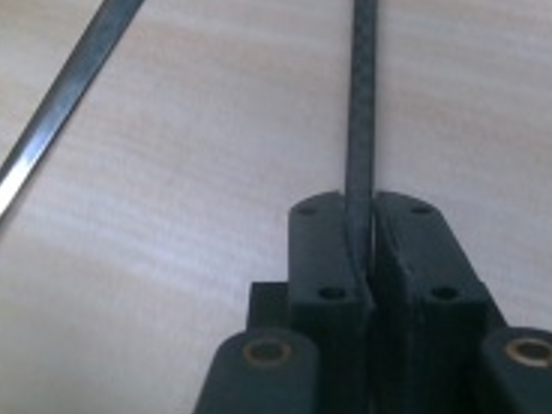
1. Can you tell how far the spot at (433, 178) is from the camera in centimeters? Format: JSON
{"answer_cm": 12}
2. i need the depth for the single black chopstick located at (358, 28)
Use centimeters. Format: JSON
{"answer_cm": 14}
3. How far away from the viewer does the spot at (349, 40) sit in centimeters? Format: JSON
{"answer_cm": 14}
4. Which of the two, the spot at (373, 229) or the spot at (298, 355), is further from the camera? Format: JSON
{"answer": "spot at (373, 229)"}
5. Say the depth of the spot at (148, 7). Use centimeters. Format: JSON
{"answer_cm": 14}
